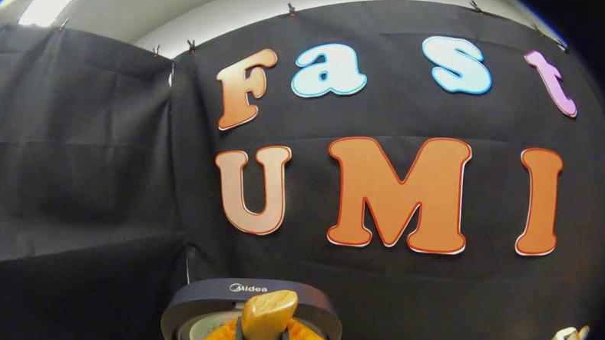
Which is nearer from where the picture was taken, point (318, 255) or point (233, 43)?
point (318, 255)

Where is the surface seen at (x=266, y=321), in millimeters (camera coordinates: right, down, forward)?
(-14, 77, 91)

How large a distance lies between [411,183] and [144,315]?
1047 mm

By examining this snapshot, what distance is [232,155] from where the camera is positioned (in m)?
0.819

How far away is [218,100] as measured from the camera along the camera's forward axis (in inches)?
34.62

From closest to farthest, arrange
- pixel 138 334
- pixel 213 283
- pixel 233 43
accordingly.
pixel 213 283, pixel 138 334, pixel 233 43

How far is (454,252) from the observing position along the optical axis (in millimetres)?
503

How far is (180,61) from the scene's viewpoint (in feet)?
3.294

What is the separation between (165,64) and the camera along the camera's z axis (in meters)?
0.981

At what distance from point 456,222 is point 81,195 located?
1087 mm

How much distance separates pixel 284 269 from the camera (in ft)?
2.302

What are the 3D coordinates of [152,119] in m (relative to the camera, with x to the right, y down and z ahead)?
(-0.616, -0.272, 0.883)

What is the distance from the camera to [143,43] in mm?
1099

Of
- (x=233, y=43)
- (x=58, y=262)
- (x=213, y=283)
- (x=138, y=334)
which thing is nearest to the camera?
(x=213, y=283)

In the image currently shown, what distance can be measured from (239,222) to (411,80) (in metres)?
0.745

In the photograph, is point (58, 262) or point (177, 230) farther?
point (177, 230)

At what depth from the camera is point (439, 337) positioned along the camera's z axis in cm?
45.5

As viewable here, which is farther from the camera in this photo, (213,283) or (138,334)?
(138,334)

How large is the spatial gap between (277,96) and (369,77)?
300 millimetres

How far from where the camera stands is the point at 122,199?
68.5 centimetres

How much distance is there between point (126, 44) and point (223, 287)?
3.924 ft

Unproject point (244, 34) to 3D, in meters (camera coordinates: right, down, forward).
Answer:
(-0.206, -0.669, 0.874)

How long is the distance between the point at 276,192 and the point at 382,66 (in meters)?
0.545
